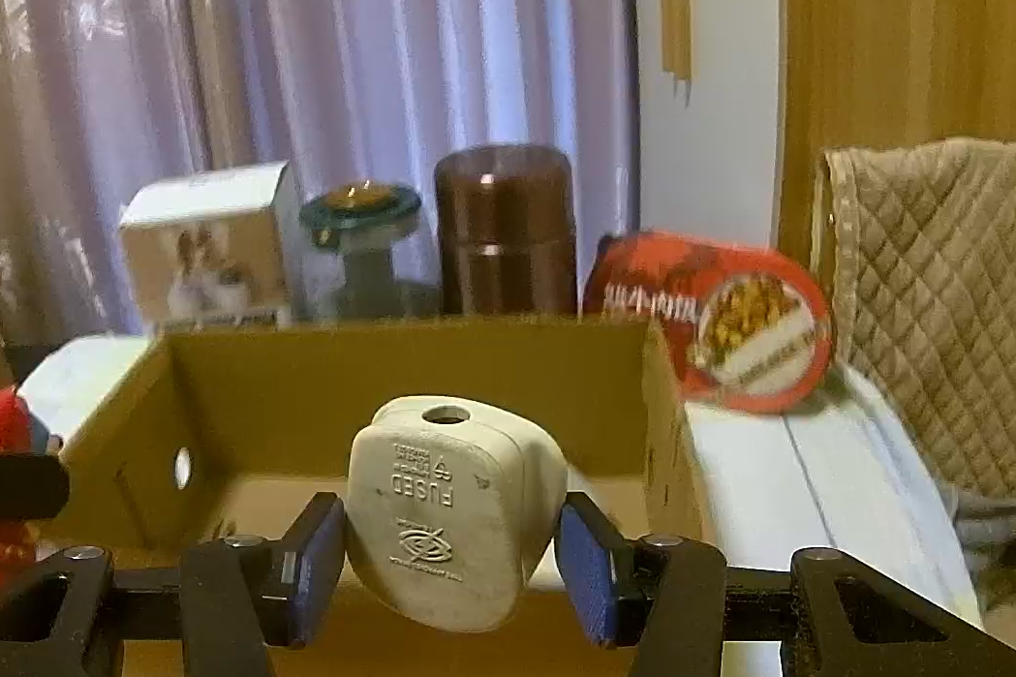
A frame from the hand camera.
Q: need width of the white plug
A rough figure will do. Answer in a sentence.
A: The span of the white plug from edge to edge is 4 centimetres.
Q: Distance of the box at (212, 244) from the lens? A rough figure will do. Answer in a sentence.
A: The box at (212, 244) is at a depth of 54 centimetres.
